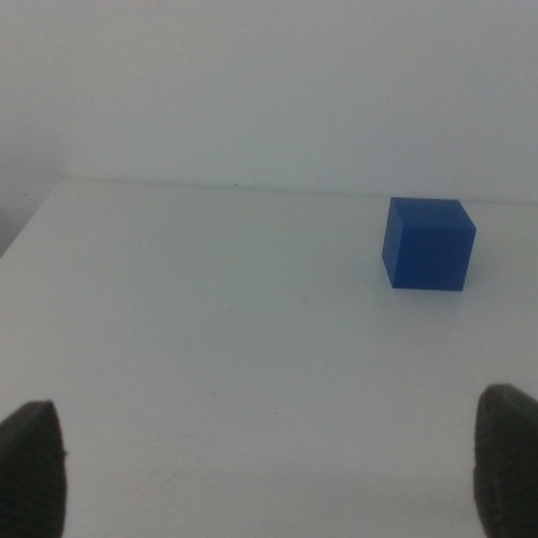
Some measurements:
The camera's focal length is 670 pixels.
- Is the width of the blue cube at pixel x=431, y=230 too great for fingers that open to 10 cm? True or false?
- False
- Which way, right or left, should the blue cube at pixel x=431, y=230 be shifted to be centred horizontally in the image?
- Left
